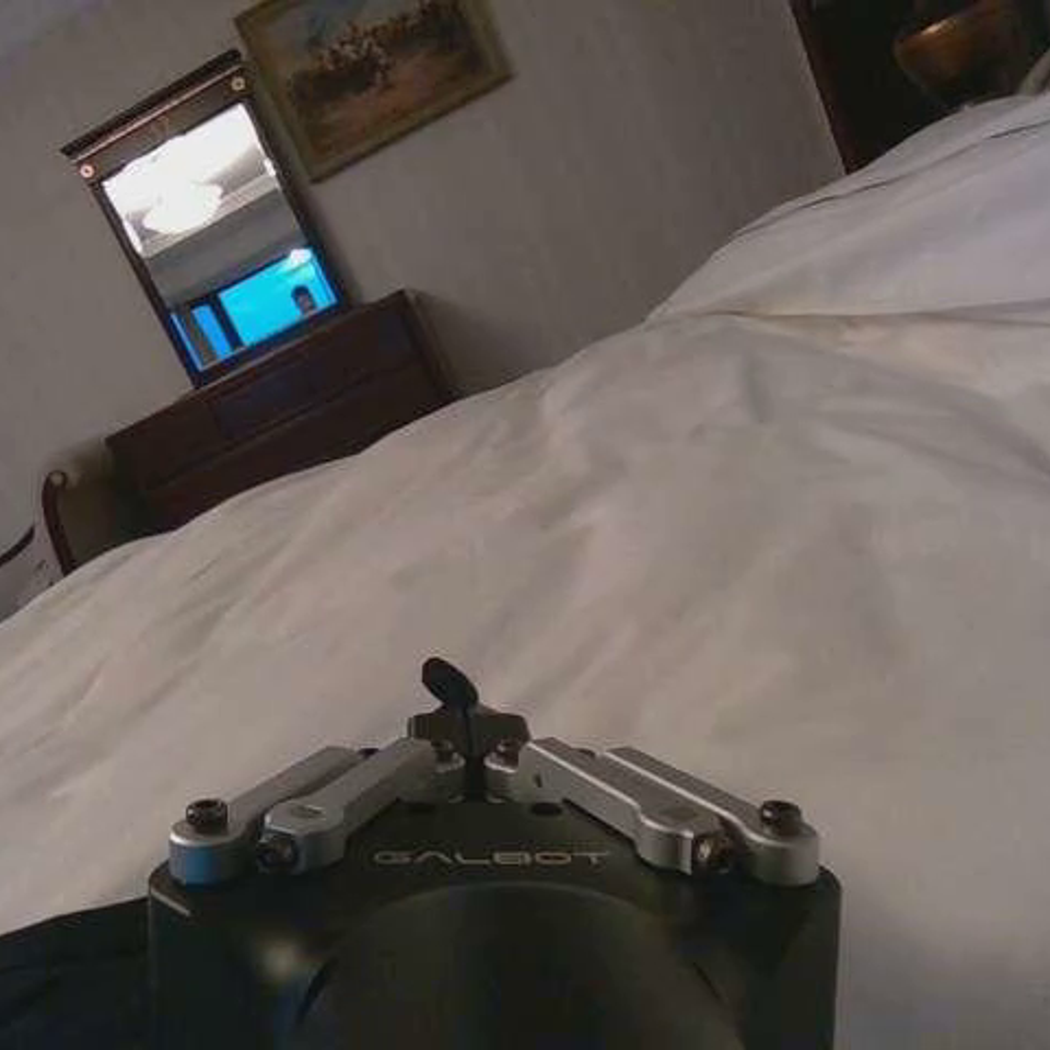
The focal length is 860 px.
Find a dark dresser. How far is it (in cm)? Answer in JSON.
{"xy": [322, 394], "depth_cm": 284.8}
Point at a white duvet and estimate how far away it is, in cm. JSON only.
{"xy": [792, 545], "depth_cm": 34.3}
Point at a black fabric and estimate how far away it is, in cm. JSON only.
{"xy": [60, 983], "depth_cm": 28.0}
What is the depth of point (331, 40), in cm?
301.8
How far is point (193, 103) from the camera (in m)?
3.076
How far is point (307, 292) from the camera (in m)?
3.239
